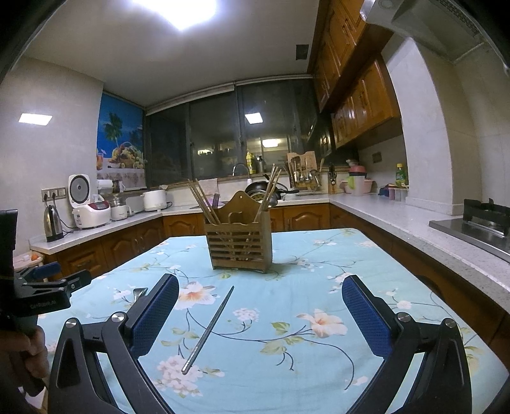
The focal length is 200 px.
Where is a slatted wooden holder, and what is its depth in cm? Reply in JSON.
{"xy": [239, 243], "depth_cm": 41.9}
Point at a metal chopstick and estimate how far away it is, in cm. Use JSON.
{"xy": [186, 367], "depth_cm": 16.3}
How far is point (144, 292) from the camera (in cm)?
33.2
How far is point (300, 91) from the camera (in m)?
1.826
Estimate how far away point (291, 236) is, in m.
0.646
